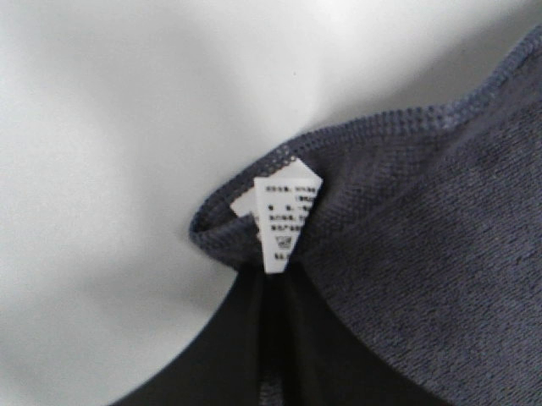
* **small white care tag (x, y):** column 284, row 220
* **point column 445, row 280 depth estimate (centimeters):** 12.8
* **point column 378, row 240 range from camera (centimeters):** 12.7
